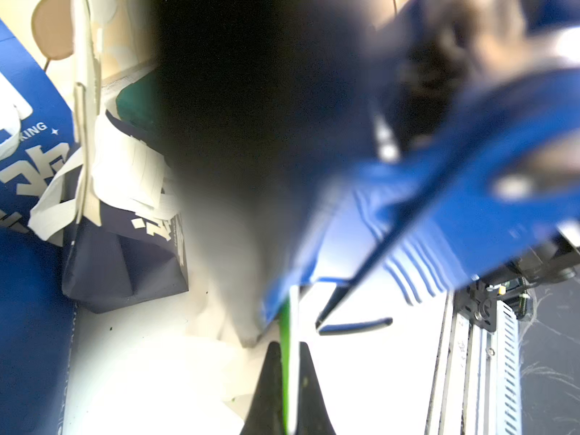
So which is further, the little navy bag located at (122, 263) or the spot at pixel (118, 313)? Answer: the spot at pixel (118, 313)
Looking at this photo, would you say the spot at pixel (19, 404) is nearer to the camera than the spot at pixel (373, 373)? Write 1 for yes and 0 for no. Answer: 1
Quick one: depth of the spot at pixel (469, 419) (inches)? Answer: 12.8 in
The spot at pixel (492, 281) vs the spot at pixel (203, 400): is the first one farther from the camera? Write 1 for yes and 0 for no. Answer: 1
